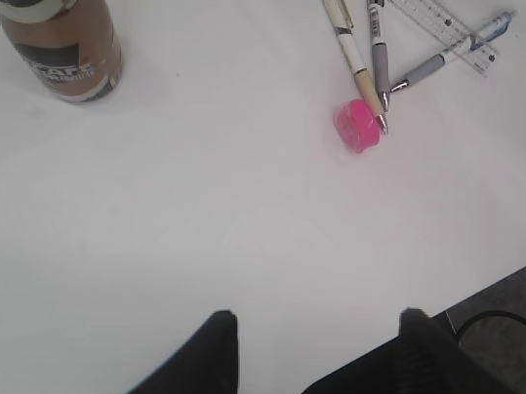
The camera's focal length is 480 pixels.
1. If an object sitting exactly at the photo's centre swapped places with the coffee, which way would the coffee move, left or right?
right
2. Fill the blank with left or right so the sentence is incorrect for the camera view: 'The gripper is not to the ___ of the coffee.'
right
